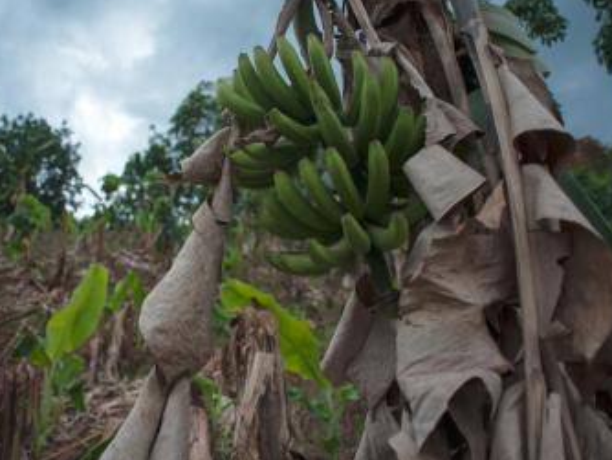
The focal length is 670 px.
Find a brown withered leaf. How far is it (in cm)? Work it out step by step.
Location: (579, 266)
Edges: (541, 165), (601, 345)
Apparent size = sqrt((601 - 541)^2 + (345 - 165)^2) = 190 px
True size ≈ 27.6 cm
Depth = focal length * true size / apparent size = 670 * 27.6 / 190 = 97.3 cm
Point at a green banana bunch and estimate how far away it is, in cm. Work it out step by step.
Location: (327, 156)
Edges: (277, 41), (380, 283)
Apparent size = sqrt((380 - 277)^2 + (283 - 41)^2) = 263 px
True size ≈ 47.1 cm
Depth = focal length * true size / apparent size = 670 * 47.1 / 263 = 120.0 cm
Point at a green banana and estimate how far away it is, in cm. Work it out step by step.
Location: (367, 112)
Edges: (361, 154), (365, 65)
Apparent size = sqrt((365 - 361)^2 + (154 - 65)^2) = 89 px
True size ≈ 15.8 cm
Depth = focal length * true size / apparent size = 670 * 15.8 / 89 = 118.9 cm
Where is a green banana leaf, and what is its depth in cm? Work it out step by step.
Location: (288, 330)
Edges: (226, 281), (328, 380)
Apparent size = sqrt((328 - 226)^2 + (380 - 281)^2) = 142 px
True size ≈ 43.1 cm
Depth = focal length * true size / apparent size = 670 * 43.1 / 142 = 203.4 cm
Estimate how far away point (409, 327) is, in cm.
99.0
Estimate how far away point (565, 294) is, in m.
1.00
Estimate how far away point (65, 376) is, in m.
2.82
